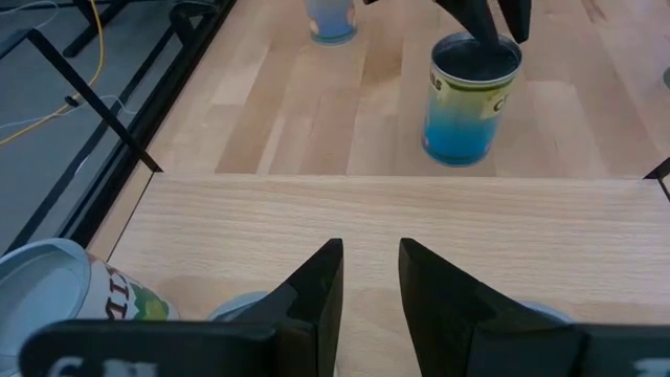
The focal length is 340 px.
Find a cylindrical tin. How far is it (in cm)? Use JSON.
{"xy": [340, 22], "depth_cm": 44.7}
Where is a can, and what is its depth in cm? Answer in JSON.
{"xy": [473, 71], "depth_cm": 25.1}
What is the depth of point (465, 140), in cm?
29.6
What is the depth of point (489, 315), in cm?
6.0
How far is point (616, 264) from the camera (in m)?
0.209
